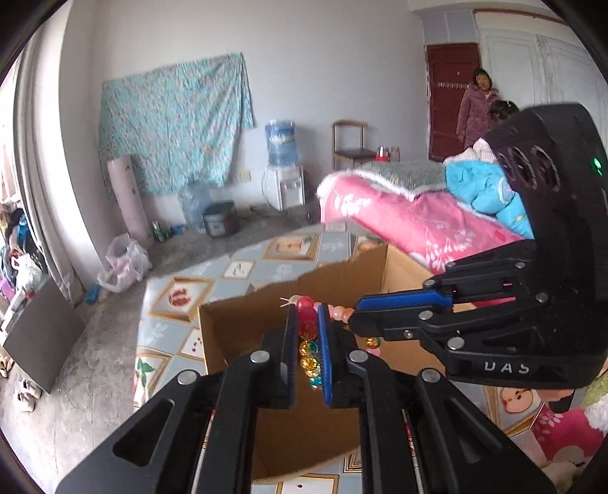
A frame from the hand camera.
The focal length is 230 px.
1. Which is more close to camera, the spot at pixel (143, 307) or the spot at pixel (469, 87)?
The spot at pixel (143, 307).
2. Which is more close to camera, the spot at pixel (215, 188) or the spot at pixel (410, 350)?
The spot at pixel (410, 350).
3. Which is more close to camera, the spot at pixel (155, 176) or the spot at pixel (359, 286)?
The spot at pixel (359, 286).
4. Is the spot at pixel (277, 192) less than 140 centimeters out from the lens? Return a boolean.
False
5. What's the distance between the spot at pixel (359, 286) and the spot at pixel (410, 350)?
13 centimeters.
